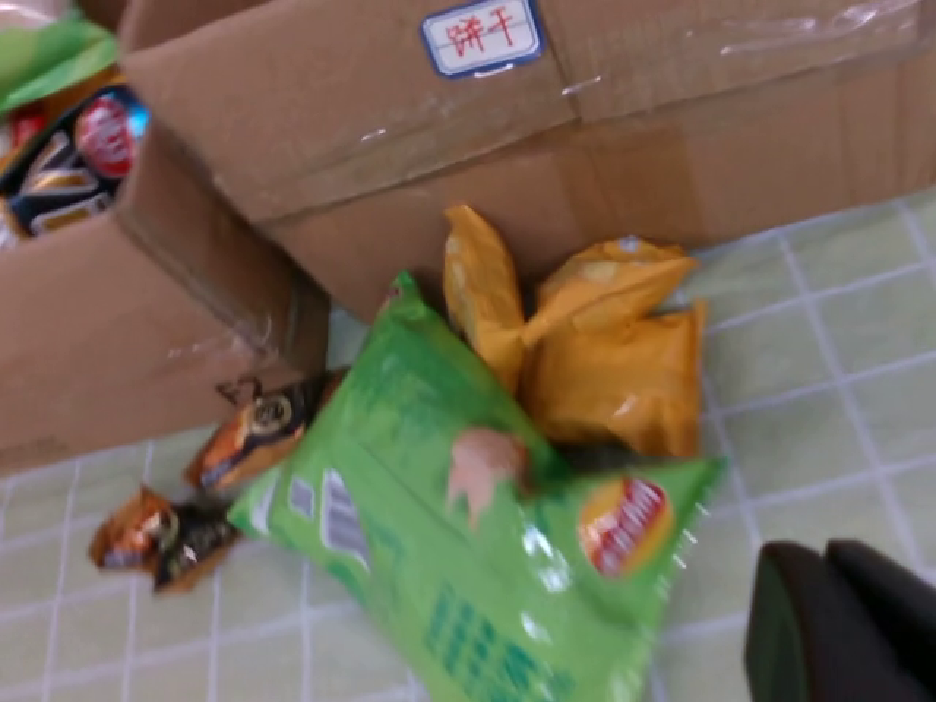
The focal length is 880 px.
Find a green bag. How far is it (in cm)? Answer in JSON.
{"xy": [468, 556], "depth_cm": 29.8}
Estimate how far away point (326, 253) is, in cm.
40.1
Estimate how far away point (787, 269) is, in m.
0.390
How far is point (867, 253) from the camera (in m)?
0.379
